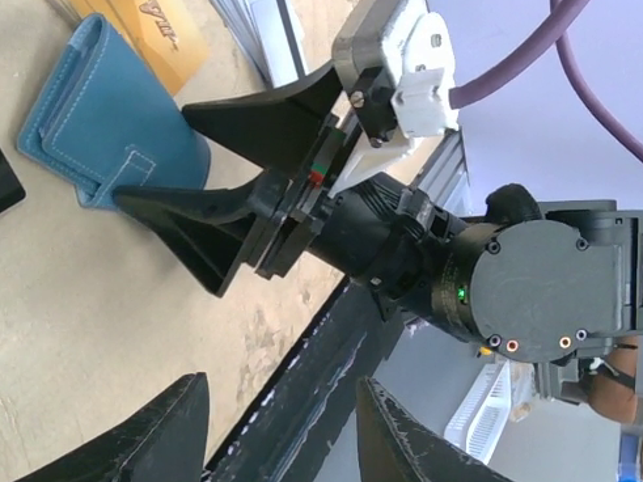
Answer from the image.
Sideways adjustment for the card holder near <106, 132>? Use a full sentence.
The lateral shift required before the jaws line up with the card holder near <106, 132> is 97mm to the left.
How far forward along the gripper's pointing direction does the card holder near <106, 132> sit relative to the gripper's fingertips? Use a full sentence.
Only counting the approach direction, the card holder near <106, 132> is forward of the fingertip plane by 175mm.
